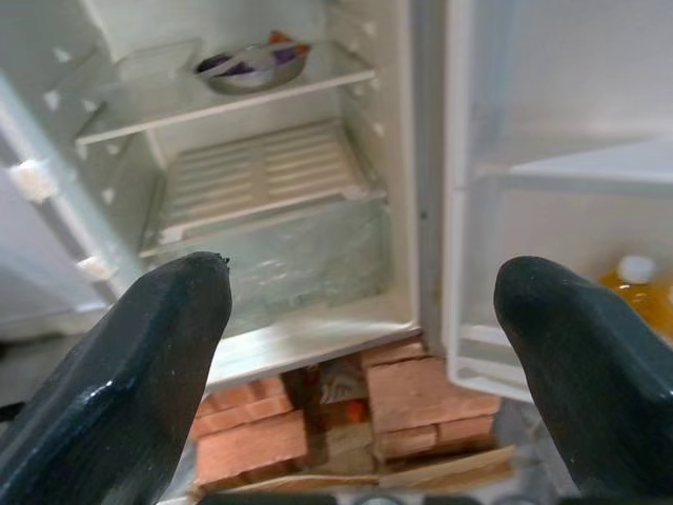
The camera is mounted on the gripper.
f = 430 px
The point at column 535, row 281 sits 87 mm from the camera.
The vector from the point at column 113, row 260 to the point at column 272, row 148 has a length of 335 mm.
Of the point at column 311, row 253 and the point at column 176, row 285, the one in front from the camera's view is the point at column 176, row 285.
Relative to the camera, the point at column 543, row 264 sits at a depth of 90 mm.
Of the point at column 113, row 260 and the point at column 272, row 148, the one with the larger depth is the point at column 272, row 148.
The point at column 384, row 383 lies at roughly 718 mm from the camera.
